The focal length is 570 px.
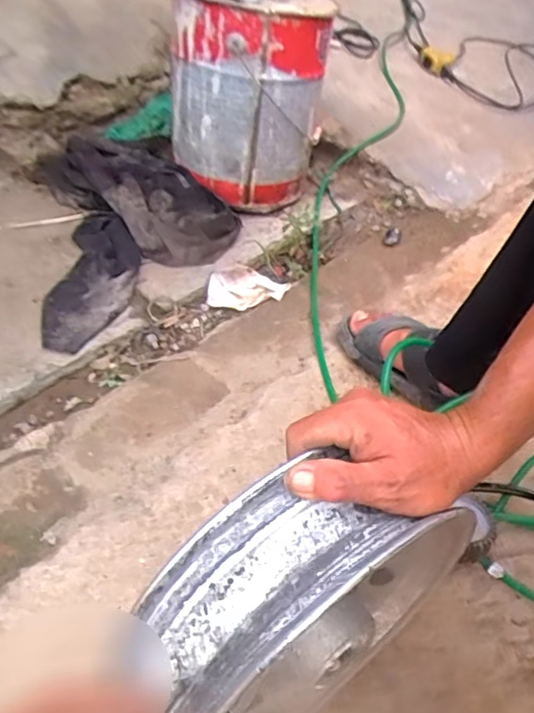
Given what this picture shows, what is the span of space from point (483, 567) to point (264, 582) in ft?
1.20

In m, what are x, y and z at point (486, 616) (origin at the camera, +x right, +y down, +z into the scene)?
(0.219, 0.260, 0.566)

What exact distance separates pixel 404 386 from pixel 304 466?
0.46 m

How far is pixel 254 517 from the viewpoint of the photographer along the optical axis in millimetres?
338

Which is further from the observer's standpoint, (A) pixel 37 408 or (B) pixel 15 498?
(A) pixel 37 408

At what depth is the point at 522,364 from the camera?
0.35m

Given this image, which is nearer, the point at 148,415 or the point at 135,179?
the point at 148,415

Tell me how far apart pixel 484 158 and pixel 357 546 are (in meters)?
1.33

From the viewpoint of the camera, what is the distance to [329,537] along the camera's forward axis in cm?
33.8

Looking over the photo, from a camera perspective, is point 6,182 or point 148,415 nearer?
point 148,415

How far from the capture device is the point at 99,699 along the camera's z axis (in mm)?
493

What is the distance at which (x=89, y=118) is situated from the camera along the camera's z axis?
1.30 meters

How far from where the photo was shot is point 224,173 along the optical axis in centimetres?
106.5

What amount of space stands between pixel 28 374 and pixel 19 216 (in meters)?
0.41

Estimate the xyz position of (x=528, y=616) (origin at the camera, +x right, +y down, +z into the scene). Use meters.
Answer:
(0.262, 0.261, 0.567)

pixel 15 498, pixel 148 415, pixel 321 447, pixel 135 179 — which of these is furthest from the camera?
pixel 135 179

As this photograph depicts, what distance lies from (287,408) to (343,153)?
74.1 cm

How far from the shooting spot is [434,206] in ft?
4.03

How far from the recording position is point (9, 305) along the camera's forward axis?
0.88 m

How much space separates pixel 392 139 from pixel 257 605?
1.22 metres

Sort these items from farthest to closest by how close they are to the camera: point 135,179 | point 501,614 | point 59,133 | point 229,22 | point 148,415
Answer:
1. point 59,133
2. point 135,179
3. point 229,22
4. point 148,415
5. point 501,614

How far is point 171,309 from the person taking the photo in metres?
0.91

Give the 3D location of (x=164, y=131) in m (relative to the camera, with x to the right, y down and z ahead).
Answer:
(-0.242, -0.531, 1.336)
